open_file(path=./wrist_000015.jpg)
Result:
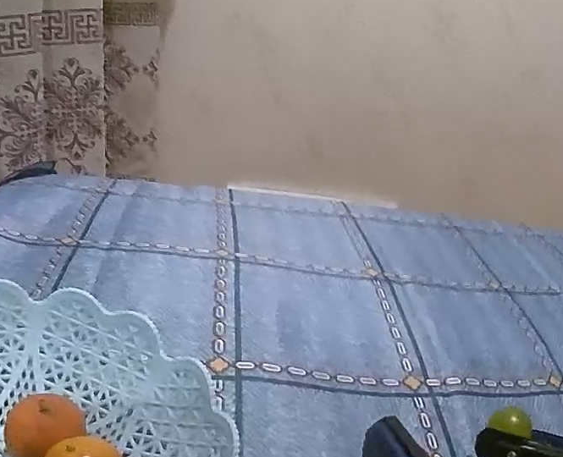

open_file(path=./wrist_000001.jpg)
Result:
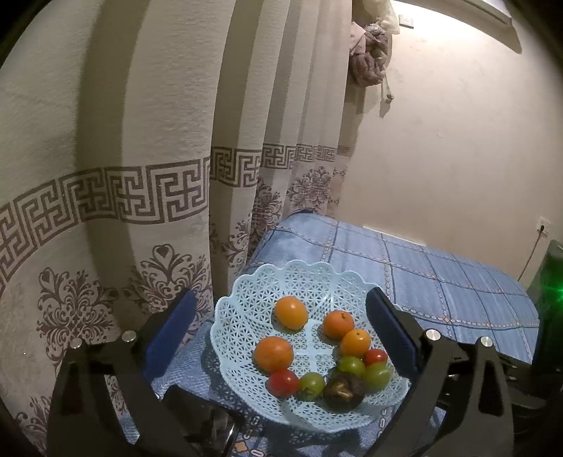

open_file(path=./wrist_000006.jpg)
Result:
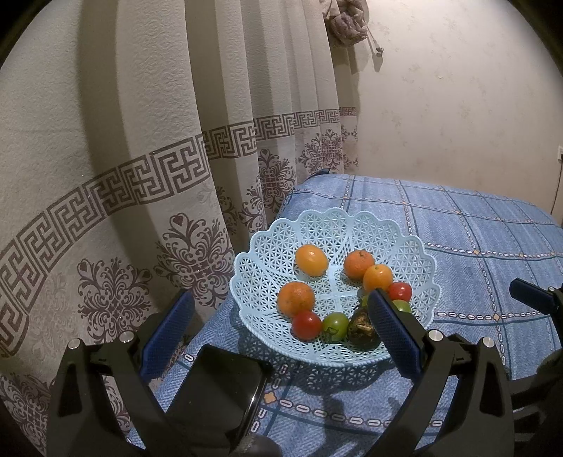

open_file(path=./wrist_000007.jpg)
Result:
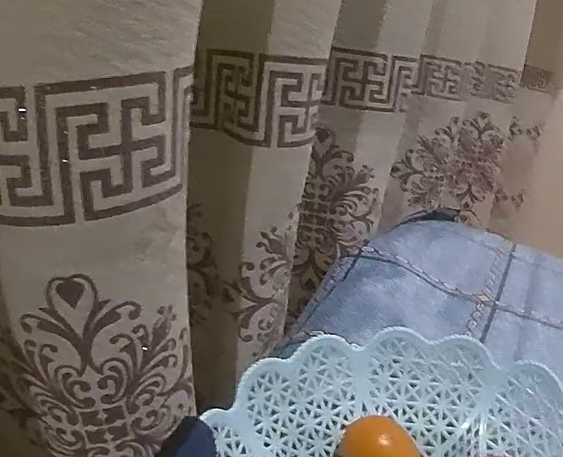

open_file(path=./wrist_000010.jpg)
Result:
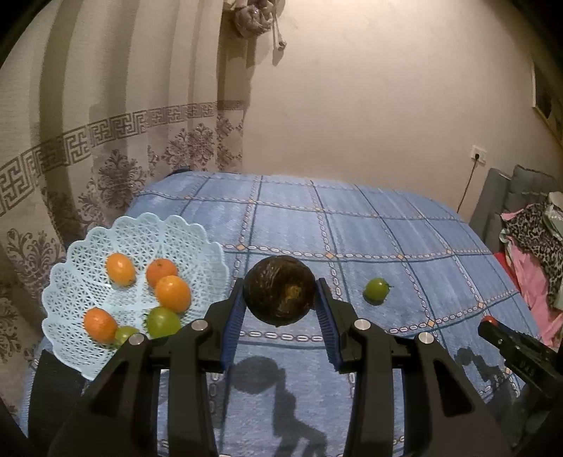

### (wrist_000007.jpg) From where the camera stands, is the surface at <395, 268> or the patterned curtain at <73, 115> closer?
patterned curtain at <73, 115>

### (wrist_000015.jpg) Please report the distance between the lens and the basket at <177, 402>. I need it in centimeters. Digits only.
22.0

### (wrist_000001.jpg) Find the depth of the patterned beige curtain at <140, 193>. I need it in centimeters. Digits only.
14.4

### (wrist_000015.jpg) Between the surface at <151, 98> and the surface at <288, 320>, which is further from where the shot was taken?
surface at <151, 98>

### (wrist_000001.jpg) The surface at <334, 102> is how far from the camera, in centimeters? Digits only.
60.5

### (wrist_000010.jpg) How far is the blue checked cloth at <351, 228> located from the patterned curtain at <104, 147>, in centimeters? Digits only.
50.7

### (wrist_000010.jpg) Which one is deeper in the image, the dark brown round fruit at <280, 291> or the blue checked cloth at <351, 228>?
blue checked cloth

